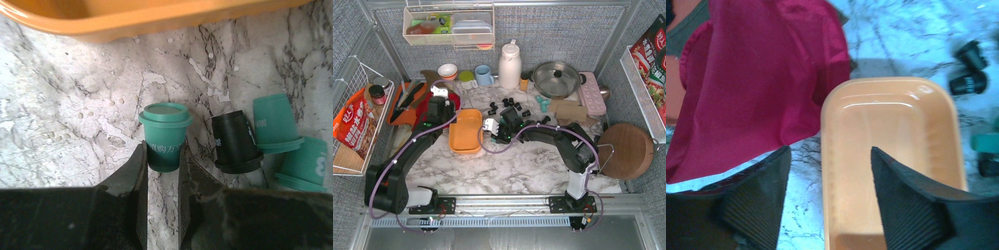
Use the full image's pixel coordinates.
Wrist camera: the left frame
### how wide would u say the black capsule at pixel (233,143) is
around 2.8 centimetres

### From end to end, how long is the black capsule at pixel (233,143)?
around 4.5 centimetres

